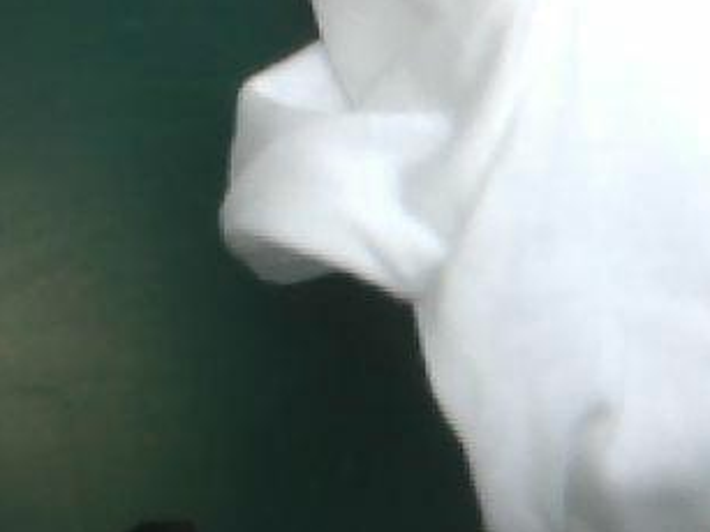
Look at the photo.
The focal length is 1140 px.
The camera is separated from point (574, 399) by 13 cm.
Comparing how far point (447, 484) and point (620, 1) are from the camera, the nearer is point (620, 1).
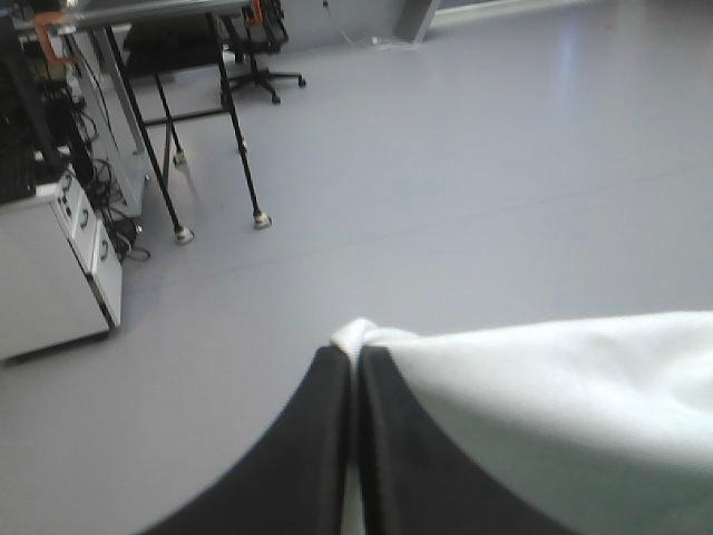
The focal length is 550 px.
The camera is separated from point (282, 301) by 201 cm.
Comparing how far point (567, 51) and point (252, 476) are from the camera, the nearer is point (252, 476).
